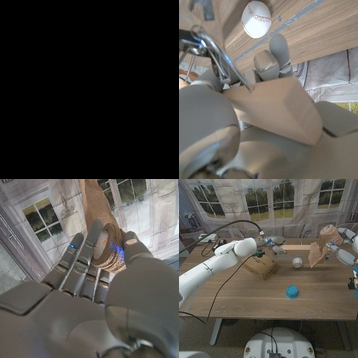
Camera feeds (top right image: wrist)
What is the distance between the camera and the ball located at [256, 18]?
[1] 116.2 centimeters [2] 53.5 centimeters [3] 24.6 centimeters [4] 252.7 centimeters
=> 3
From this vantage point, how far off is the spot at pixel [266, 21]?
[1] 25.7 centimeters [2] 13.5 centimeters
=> 1
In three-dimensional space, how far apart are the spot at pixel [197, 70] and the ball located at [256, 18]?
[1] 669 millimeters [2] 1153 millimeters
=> 1
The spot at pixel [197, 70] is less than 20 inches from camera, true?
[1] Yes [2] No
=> 2
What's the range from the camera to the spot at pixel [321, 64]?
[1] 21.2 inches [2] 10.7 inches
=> 1
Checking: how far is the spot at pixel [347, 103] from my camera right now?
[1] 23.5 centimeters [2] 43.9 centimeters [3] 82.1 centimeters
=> 2
